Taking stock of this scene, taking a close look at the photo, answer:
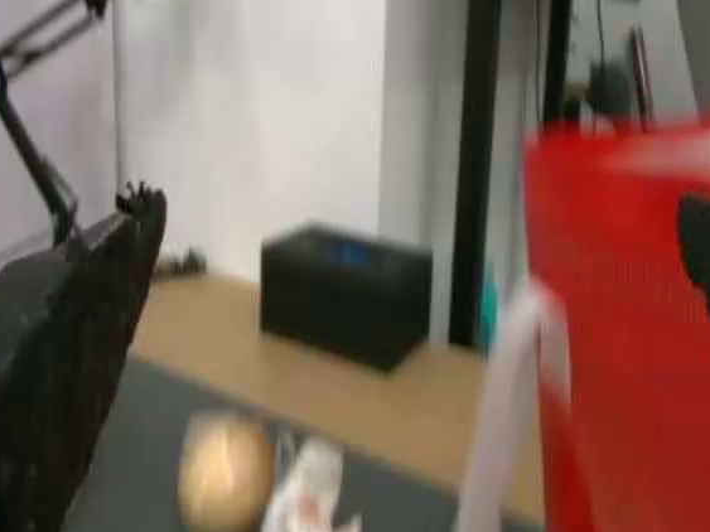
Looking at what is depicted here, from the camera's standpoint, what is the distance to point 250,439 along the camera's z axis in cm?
50.9

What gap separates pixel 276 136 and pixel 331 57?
135mm

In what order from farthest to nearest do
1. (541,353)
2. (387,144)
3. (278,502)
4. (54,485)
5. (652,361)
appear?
1. (387,144)
2. (278,502)
3. (541,353)
4. (652,361)
5. (54,485)

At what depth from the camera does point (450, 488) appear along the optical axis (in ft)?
1.87

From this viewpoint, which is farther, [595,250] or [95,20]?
[95,20]

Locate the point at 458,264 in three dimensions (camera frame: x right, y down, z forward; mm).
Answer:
(162, -3, 957)

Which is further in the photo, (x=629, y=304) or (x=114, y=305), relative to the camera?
(x=629, y=304)

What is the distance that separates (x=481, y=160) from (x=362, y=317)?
29.1 centimetres

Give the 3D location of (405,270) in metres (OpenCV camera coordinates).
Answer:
(0.063, 0.004, 0.757)

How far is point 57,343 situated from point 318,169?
84.0cm

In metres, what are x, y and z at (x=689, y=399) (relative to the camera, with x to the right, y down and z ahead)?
(0.081, 0.024, 0.147)

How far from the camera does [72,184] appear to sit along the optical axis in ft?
3.77

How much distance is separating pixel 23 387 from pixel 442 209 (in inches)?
39.76

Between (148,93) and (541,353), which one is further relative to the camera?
(148,93)

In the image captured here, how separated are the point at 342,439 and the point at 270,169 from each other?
0.43 m

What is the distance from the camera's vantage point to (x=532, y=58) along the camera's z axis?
55.19 inches

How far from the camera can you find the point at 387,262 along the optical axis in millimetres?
776

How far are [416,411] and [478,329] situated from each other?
35.2 centimetres

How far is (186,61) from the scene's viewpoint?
40.36 inches

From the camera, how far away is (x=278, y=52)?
0.93 m

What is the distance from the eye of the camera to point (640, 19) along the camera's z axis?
99.99 inches

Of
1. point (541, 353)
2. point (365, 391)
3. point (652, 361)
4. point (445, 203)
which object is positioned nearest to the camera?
point (652, 361)

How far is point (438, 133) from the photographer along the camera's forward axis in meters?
1.00
